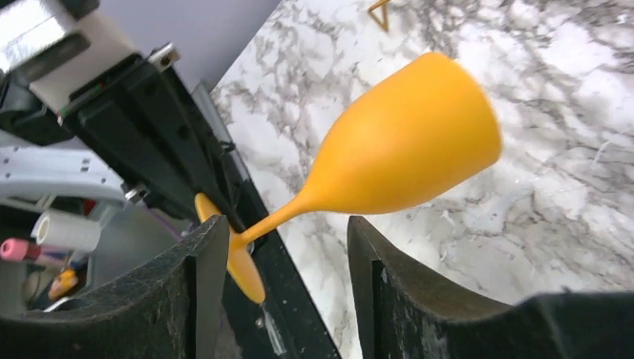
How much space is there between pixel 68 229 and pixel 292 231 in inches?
22.49

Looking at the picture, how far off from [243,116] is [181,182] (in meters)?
0.424

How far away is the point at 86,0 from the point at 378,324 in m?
0.198

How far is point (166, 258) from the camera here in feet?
0.335

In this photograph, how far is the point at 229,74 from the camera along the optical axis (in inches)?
28.76

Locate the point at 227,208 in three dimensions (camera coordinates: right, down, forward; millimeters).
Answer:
(-57, 18, 261)

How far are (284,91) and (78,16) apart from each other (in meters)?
0.431

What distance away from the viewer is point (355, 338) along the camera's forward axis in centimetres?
42.5

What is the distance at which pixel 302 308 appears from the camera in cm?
47.9

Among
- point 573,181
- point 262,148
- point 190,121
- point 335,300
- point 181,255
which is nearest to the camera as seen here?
point 181,255

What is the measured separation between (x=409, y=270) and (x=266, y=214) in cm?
48.0

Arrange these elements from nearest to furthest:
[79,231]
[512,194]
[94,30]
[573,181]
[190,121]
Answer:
[94,30], [190,121], [573,181], [512,194], [79,231]

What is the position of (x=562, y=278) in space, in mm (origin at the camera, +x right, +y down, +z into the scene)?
(191, 77, 328)

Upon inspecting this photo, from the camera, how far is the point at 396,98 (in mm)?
227

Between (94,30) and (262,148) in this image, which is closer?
(94,30)

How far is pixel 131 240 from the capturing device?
2.553 feet

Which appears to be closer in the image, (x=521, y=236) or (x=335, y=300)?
(x=521, y=236)

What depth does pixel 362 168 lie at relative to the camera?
226 mm

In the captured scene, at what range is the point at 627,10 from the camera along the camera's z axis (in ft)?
1.162

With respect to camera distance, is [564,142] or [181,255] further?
[564,142]

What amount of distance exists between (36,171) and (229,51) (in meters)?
0.409

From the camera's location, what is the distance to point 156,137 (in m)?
0.250

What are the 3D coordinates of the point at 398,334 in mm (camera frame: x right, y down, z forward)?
(14, 26, 71)
